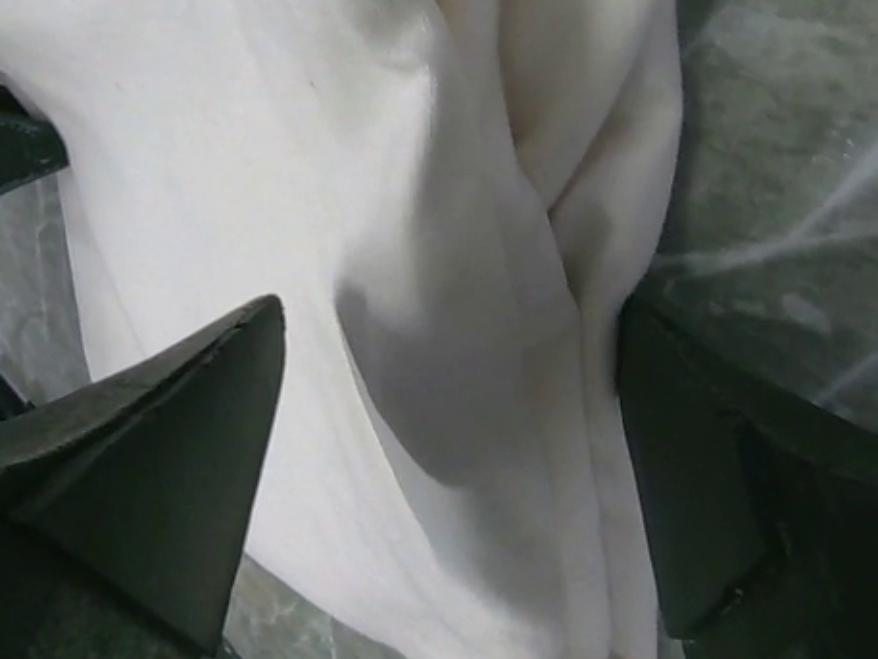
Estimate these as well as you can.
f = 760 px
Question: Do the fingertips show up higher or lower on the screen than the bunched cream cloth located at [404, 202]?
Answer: lower

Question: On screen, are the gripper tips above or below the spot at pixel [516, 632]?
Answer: above

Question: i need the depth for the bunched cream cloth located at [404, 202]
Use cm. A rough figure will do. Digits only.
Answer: 11

